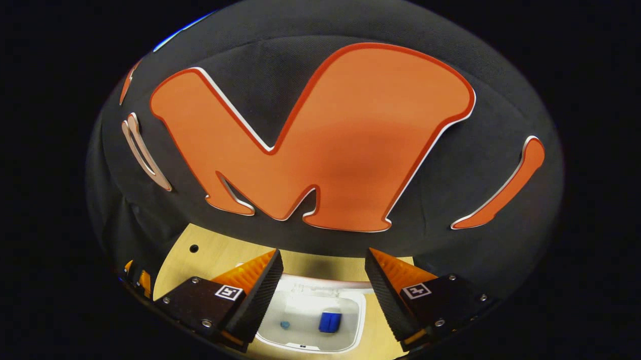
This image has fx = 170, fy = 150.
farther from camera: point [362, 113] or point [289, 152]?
point [289, 152]
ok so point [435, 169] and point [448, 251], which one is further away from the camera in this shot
point [448, 251]
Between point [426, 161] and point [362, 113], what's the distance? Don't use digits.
three inches
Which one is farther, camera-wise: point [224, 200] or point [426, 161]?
point [224, 200]
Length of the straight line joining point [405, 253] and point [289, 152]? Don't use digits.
nineteen inches
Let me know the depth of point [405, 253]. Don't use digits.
sixteen inches
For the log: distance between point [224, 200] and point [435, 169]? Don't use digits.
twelve inches
